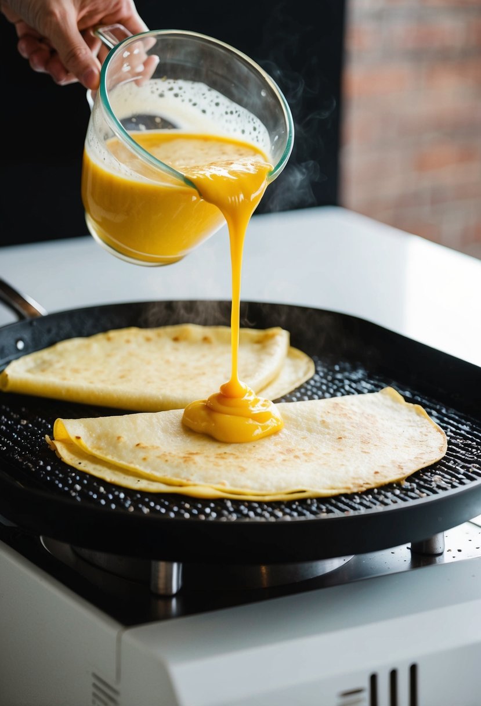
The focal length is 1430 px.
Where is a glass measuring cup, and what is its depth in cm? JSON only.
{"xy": [175, 108], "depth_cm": 93.3}
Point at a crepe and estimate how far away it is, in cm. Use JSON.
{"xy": [264, 463], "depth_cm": 79.7}
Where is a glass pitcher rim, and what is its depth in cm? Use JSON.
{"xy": [145, 152], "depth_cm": 77.3}
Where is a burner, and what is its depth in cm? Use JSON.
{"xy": [198, 571], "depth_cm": 76.7}
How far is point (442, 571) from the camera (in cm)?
76.7
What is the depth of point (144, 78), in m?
0.904
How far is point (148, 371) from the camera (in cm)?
95.6
